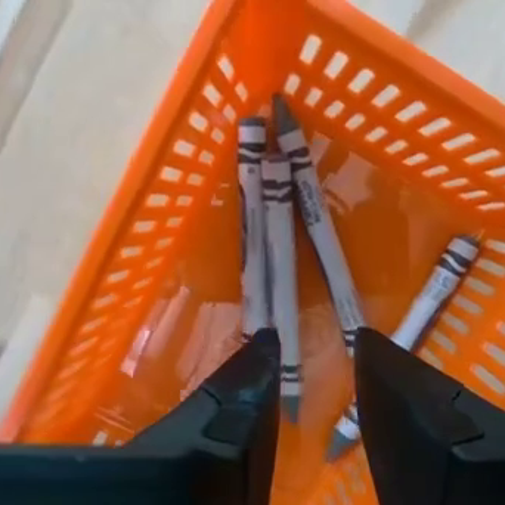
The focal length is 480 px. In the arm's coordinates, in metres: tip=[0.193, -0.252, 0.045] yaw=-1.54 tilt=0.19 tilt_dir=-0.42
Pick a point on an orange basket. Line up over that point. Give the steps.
Orange basket: at (440, 167)
Spot straight below the gripper: (298, 304)
Offset right in the picture ≈ 0.039 m
Offset up in the picture ≈ 0.042 m
Picture right, in the arm's axes = (cos(yaw), sin(yaw)) = (cos(-1.54), sin(-1.54)) = (0.031, -1.000)
Picture up, in the arm's axes = (-sin(yaw), cos(yaw)) = (1.000, 0.031)
Move = offset right × picture right + offset up × picture up = 0.039 × (0.031, -1.000) + 0.042 × (1.000, 0.031) = (0.043, -0.038) m
New position = tip + move = (0.193, -0.252) + (0.043, -0.038) = (0.236, -0.290) m
Distance to move = √(0.043² + (-0.038)²) = 0.057 m
Lined up before moving (within 0.02 m)? 0.057 ≥ 0.02, so no
